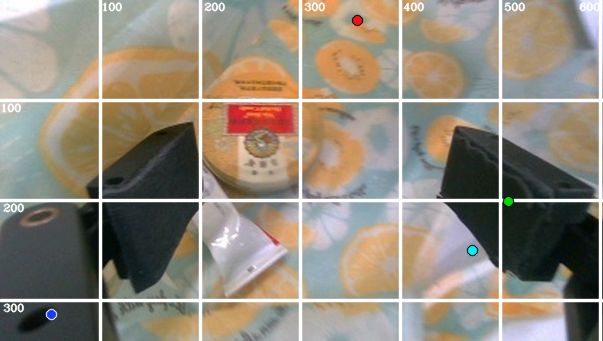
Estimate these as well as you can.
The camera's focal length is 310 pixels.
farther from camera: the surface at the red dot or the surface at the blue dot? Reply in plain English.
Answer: I'd go with the surface at the red dot.
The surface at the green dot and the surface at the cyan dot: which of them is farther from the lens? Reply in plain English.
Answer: Farther: the surface at the cyan dot
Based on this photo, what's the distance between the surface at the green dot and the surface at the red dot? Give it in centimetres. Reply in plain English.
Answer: Around 21.1 centimetres.
